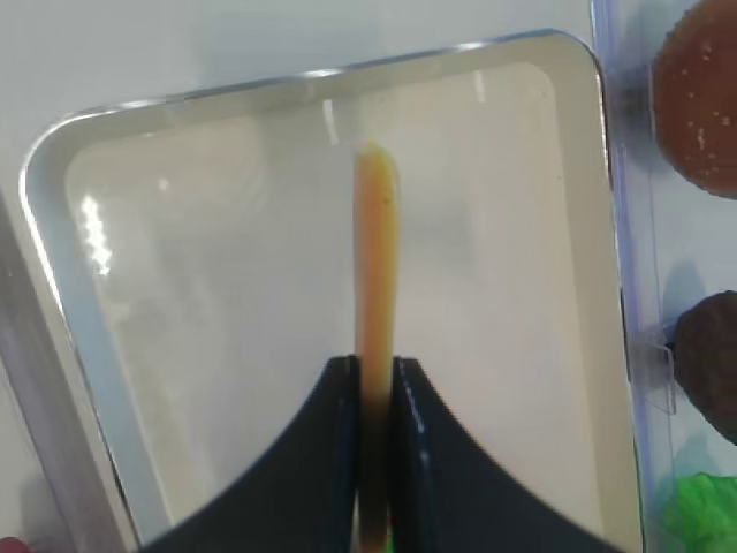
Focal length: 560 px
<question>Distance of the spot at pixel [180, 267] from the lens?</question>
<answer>25.0 cm or so.</answer>
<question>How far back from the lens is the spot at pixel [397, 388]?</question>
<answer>Approximately 10.2 cm.</answer>
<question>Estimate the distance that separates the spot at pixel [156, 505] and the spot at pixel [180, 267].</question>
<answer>roughly 11.1 cm</answer>
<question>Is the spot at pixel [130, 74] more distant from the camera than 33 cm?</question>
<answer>No</answer>
